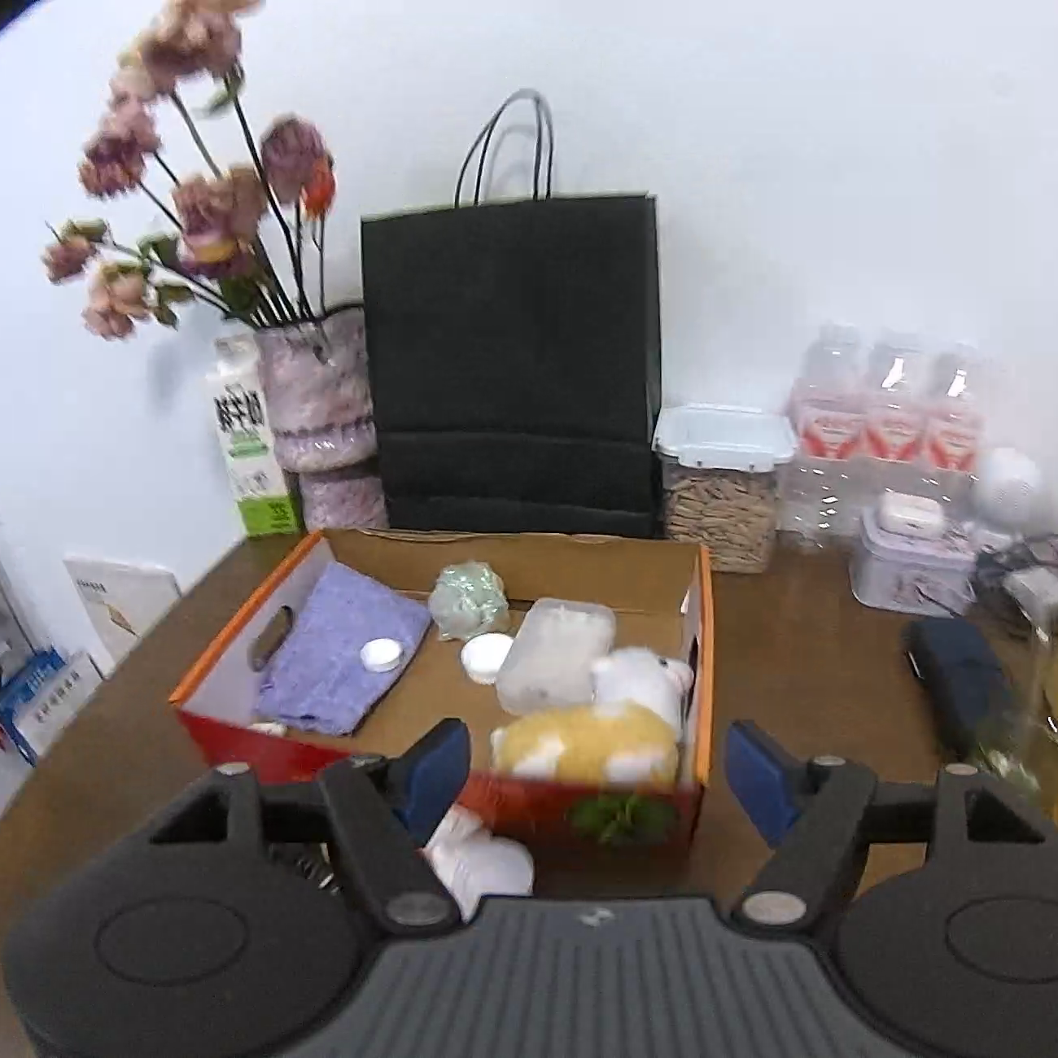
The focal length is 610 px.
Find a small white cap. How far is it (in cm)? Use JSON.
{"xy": [483, 655], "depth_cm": 43.4}
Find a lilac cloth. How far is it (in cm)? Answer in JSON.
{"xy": [315, 684], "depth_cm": 40.5}
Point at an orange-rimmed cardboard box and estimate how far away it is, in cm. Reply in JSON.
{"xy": [654, 585], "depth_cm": 48.1}
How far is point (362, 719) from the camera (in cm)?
40.1
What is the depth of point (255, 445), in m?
0.572
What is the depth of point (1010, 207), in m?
0.373
